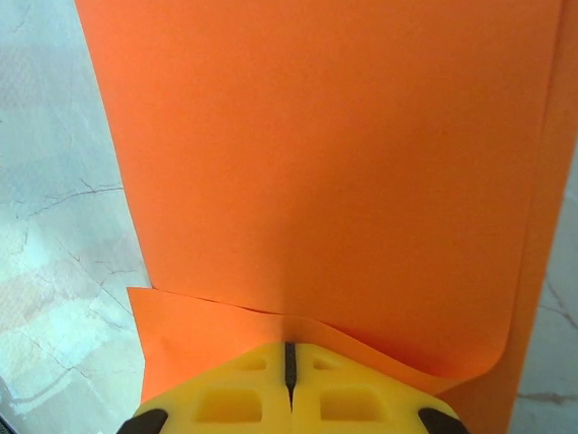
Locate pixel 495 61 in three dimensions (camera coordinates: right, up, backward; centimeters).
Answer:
(2.7, 2.0, -5.1)

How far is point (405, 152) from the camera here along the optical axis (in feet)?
0.203

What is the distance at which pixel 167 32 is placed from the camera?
0.083 metres

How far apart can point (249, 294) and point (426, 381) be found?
0.043 metres

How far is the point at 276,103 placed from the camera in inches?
2.87

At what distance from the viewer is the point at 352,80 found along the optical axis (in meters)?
0.063

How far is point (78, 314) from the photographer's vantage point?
170mm

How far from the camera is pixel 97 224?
131 mm

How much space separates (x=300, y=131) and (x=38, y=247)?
0.496 ft

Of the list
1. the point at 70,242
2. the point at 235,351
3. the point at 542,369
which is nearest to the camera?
the point at 542,369

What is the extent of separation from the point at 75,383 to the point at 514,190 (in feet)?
0.744

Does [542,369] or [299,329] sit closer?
[542,369]

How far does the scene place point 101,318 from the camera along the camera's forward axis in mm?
156

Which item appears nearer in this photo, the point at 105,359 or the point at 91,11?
the point at 91,11

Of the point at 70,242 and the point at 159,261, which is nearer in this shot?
the point at 159,261

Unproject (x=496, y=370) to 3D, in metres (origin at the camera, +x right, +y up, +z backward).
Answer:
(0.034, -0.025, -0.065)

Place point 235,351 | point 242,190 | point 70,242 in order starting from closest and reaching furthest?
point 242,190 → point 235,351 → point 70,242

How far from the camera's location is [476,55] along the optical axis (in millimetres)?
52

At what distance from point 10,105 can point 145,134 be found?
0.260ft

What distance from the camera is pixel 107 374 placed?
0.173 metres

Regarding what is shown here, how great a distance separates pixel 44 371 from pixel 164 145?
21.2cm

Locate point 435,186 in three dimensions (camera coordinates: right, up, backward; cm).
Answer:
(2.3, 0.5, -6.1)
